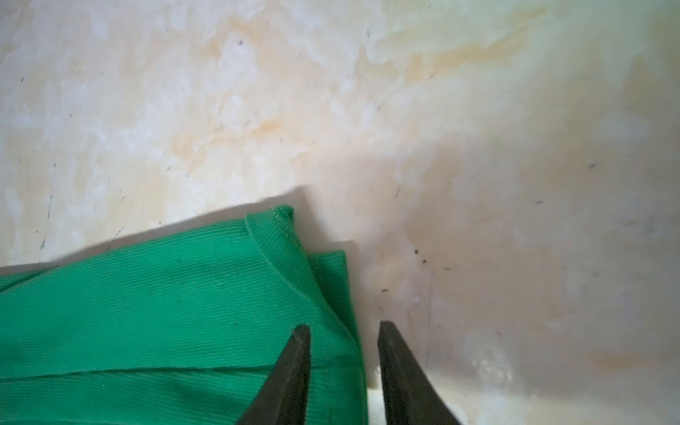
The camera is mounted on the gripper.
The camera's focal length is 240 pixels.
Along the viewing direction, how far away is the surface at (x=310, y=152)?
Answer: roughly 4.8in
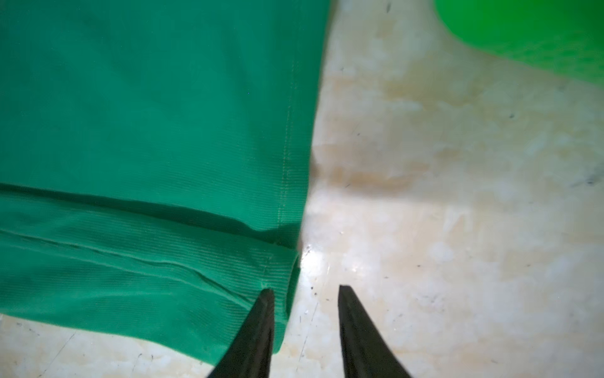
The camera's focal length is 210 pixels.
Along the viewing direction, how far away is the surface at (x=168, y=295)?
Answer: roughly 6.1in
